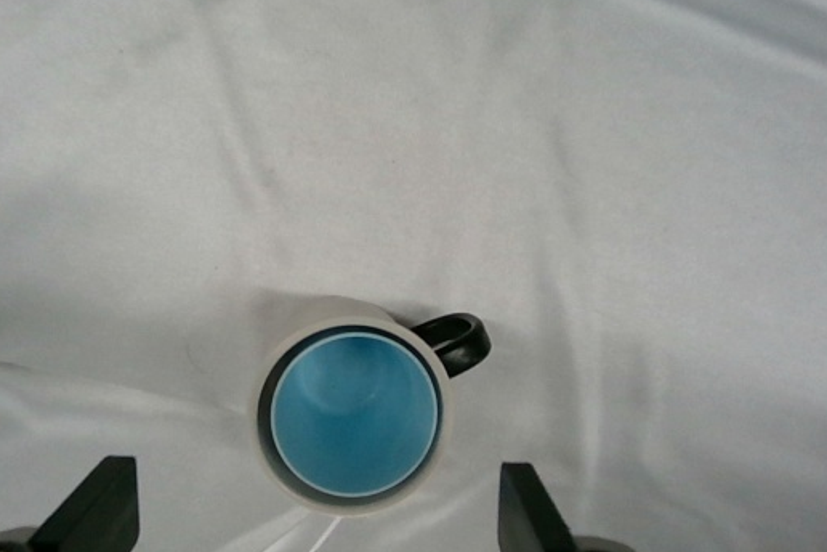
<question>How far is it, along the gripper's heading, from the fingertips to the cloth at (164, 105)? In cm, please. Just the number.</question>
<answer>19.2</answer>
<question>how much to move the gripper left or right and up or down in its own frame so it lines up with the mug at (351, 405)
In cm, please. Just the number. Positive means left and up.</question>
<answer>-0.6, -4.1</answer>
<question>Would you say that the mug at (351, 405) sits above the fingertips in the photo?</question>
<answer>yes</answer>
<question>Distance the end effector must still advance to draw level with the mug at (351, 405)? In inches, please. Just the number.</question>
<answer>7.5</answer>
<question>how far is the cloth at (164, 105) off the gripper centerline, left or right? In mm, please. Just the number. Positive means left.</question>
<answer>98</answer>
